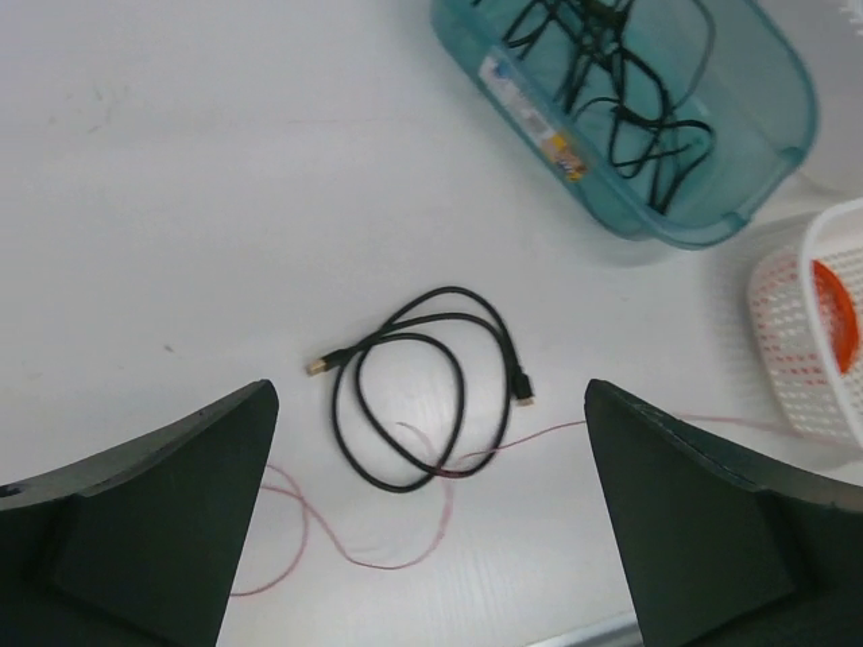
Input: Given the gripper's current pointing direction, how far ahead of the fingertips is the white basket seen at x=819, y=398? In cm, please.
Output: 16
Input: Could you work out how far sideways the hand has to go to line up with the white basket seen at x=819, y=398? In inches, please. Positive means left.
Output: -13
